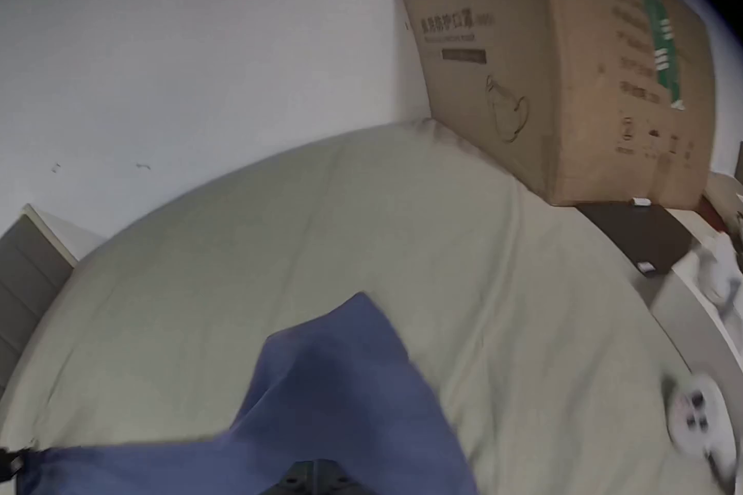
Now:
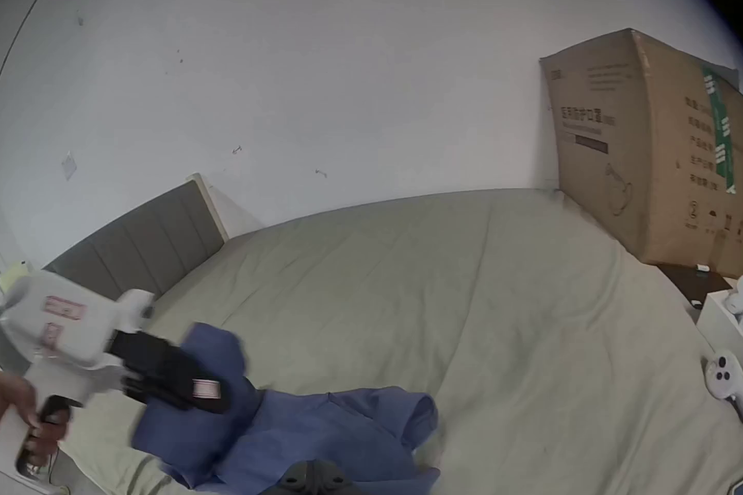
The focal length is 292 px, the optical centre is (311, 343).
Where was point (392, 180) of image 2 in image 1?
[222, 151]
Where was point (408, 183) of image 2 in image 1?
[242, 150]
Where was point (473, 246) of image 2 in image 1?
[291, 233]
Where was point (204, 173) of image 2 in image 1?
[34, 202]
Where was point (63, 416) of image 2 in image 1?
moved
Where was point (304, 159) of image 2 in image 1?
[122, 156]
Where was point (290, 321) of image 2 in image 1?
[86, 405]
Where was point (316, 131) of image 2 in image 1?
[127, 120]
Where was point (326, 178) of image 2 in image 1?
[150, 170]
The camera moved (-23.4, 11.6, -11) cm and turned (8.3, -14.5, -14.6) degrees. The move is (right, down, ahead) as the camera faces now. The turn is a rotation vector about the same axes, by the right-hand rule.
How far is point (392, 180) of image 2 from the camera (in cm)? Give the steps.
Match in image 1: (222, 151)
Lens distortion: too large to triangulate
Depth by eye ≈ 98.5 cm
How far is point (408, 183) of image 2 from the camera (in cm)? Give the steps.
Match in image 1: (242, 150)
Lens distortion: too large to triangulate
Depth by eye ≈ 97.0 cm
